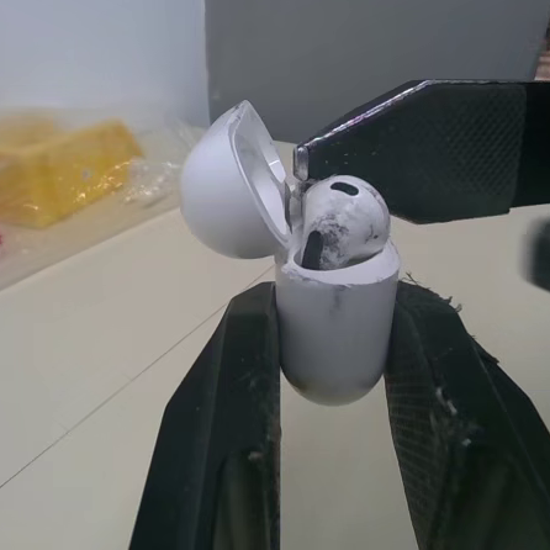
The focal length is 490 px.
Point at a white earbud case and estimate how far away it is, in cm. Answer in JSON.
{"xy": [338, 329], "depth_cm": 7.3}
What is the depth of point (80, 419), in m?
0.254
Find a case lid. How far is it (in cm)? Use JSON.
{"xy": [231, 180], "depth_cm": 7.0}
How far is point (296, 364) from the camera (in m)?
0.081
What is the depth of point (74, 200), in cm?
46.0
